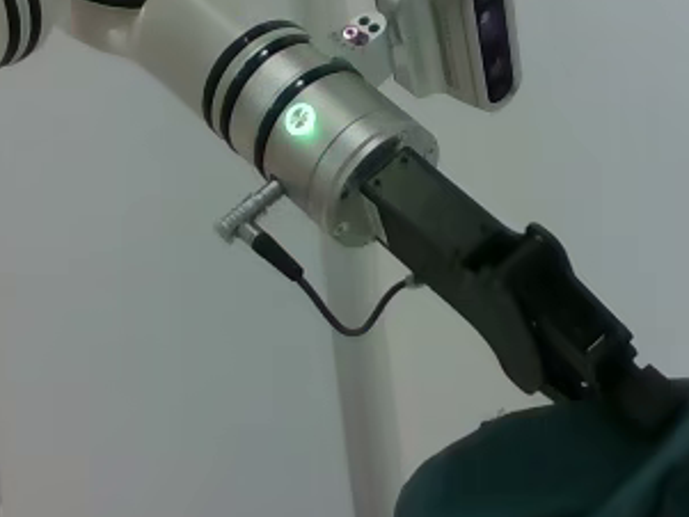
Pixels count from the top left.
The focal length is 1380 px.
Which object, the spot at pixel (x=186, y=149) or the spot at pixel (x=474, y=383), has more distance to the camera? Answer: The spot at pixel (x=186, y=149)
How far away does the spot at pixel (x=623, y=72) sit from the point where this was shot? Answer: 91.5 cm
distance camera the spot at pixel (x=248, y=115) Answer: 54.3 cm
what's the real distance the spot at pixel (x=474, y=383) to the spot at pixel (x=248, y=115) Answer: 67.1 cm
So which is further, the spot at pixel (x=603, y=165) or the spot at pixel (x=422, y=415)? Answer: The spot at pixel (x=422, y=415)
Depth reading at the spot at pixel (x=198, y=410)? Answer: 136.8 cm
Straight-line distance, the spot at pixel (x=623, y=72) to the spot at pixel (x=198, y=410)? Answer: 62.4 cm
